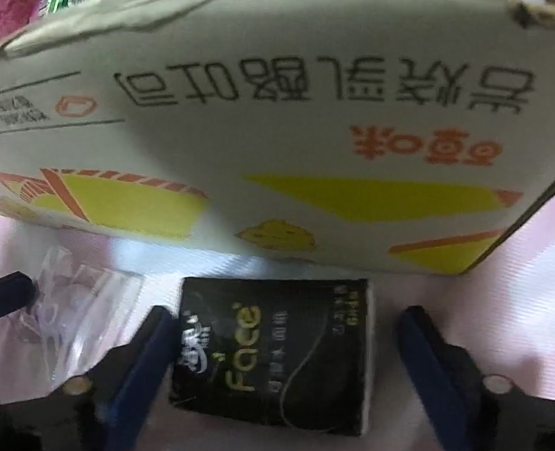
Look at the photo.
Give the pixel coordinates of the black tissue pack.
(274,356)

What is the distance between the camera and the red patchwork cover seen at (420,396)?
Not in the image

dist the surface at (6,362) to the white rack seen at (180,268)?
Not in view

